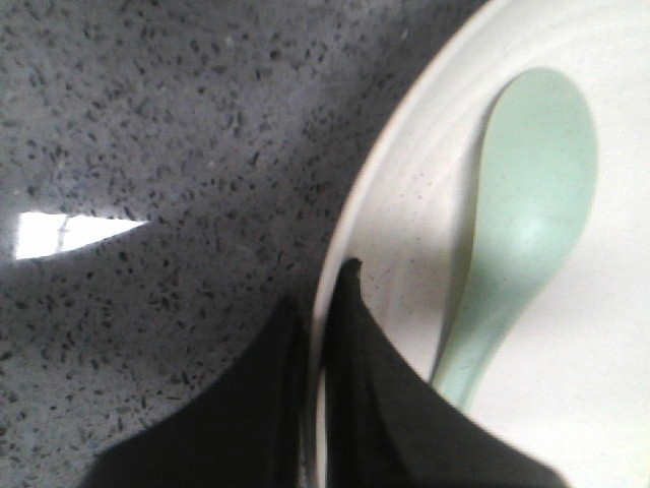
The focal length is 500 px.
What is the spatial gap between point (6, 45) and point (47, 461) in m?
0.106

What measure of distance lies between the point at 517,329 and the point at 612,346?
38 millimetres

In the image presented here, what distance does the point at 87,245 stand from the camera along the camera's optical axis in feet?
0.413

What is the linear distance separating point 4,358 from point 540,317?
0.512ft

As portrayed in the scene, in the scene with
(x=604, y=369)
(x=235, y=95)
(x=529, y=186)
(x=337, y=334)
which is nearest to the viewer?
(x=337, y=334)

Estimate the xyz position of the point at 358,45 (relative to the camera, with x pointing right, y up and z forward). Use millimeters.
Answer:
(9, 47, 133)

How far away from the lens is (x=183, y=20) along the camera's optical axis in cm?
12.3

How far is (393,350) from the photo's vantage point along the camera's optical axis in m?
0.094

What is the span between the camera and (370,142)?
13.8 centimetres

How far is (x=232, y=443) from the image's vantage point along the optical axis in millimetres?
61

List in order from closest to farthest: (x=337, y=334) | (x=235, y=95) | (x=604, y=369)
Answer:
(x=337, y=334), (x=235, y=95), (x=604, y=369)

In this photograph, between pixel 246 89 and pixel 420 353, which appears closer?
pixel 246 89

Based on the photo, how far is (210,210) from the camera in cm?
13.2

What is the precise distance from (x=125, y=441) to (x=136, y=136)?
0.083 m

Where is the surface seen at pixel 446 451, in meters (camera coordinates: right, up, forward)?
(0.015, -0.029, 0.062)

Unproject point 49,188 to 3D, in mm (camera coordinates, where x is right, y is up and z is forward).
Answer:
(-68, 8, 123)

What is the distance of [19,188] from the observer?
12.1cm

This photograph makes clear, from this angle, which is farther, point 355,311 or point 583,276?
point 583,276

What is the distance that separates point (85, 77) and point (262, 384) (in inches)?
3.44

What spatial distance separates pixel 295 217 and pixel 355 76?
0.041 meters

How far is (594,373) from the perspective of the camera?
6.79 inches

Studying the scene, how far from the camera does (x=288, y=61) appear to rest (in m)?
0.130

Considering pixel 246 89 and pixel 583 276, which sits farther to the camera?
pixel 583 276
